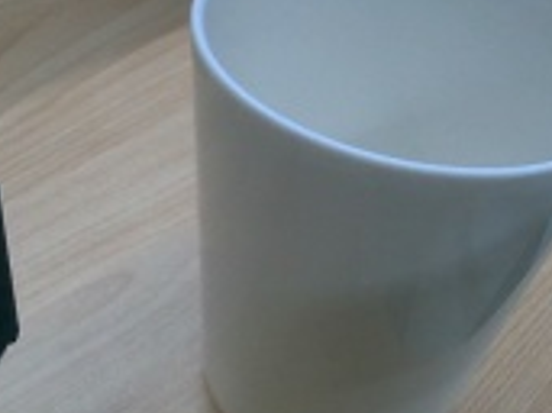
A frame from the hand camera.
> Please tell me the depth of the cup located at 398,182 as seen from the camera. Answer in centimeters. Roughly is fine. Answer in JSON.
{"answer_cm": 9}
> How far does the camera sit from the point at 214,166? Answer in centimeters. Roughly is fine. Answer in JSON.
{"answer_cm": 12}
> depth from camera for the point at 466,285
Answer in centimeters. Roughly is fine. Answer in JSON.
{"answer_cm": 11}
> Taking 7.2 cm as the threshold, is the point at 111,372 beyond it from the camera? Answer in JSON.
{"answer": true}
